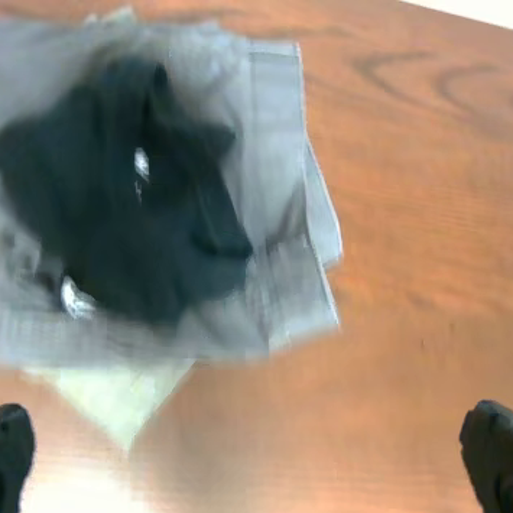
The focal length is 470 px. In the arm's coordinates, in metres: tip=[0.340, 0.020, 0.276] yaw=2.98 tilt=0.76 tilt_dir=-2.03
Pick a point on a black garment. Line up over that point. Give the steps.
Black garment: pixel (153, 247)
Spot straight below the gripper: (150, 395)
Gap right in the picture ≈ -0.009 m
Gap up in the picture ≈ 0.091 m
Picture right, in the arm's axes = (cos(yaw), sin(yaw)) = (cos(2.98), sin(2.98)) = (-0.987, 0.161)
Picture up, in the arm's axes = (-sin(yaw), cos(yaw)) = (-0.161, -0.987)
Move = gap right × picture right + gap up × picture up = -0.009 × (-0.987, 0.161) + 0.091 × (-0.161, -0.987) = (-0.006, -0.091) m
New position = tip + move = (0.340, 0.020) + (-0.006, -0.091) = (0.334, -0.071) m
Distance to move = √((-0.006)² + (-0.091)²) = 0.091 m
Lined up before the move (within 0.02 m)? 0.091 ≥ 0.02, so no
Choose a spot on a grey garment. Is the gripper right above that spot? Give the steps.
Grey garment: pixel (6, 64)
Spot straight below the gripper: (150, 395)
Gap right in the picture ≈ -0.111 m
Gap up in the picture ≈ 0.211 m
Picture right, in the arm's axes = (cos(yaw), sin(yaw)) = (cos(2.98), sin(2.98)) = (-0.987, 0.161)
Picture up, in the arm's axes = (-sin(yaw), cos(yaw)) = (-0.161, -0.987)
Move = gap right × picture right + gap up × picture up = -0.111 × (-0.987, 0.161) + 0.211 × (-0.161, -0.987) = (0.076, -0.226) m
New position = tip + move = (0.340, 0.020) + (0.076, -0.226) = (0.416, -0.206) m
Distance to move = √(0.076² + (-0.226)²) = 0.238 m
Lined up (within 0.02 m)? 0.238 ≥ 0.02, so no
